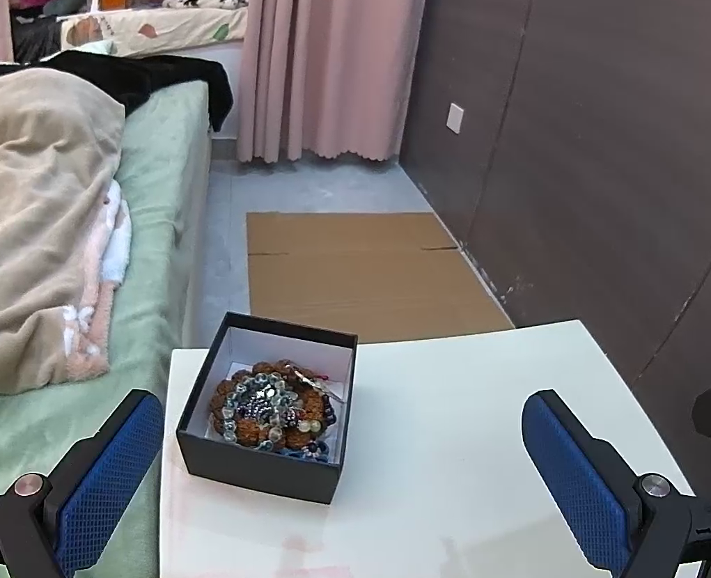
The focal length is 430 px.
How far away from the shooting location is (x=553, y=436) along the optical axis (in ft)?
0.30

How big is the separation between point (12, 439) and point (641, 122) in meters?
1.03

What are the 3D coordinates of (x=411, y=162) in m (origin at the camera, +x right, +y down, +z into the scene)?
(0.241, -0.531, 1.749)

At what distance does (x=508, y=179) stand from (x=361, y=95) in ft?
2.51

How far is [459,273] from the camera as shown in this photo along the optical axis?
4.240 ft

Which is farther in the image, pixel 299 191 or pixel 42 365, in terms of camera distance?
pixel 299 191

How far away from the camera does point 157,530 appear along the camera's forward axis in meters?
0.24

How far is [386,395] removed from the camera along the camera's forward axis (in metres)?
0.36

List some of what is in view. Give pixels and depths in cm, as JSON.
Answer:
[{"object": "white table", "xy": [441, 514], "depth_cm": 27.7}, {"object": "dark wall panel", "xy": [651, 95], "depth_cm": 61.7}, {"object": "black open box", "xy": [260, 462], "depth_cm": 24.4}]

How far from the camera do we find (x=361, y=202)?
1562mm

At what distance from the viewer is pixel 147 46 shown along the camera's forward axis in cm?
130.6

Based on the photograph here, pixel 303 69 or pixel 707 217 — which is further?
pixel 303 69

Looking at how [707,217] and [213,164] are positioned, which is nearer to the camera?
[707,217]

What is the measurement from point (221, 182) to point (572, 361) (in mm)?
1451

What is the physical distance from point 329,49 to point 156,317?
137.3 centimetres

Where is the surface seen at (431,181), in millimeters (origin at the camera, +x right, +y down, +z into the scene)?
(292, -408, 1588)

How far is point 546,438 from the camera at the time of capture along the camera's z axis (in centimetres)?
9.4

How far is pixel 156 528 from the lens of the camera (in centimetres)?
24.1
